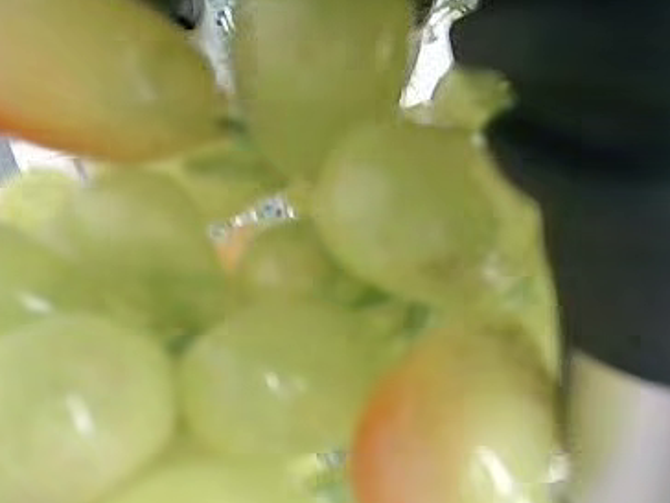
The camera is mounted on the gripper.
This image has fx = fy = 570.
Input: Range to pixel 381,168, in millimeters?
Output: approximately 80 mm
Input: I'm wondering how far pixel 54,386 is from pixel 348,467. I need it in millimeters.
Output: approximately 40 mm
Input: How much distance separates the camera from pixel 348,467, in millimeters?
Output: approximately 81 mm
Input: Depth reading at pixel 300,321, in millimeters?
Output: approximately 78 mm
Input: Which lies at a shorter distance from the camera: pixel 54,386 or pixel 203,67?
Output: pixel 54,386
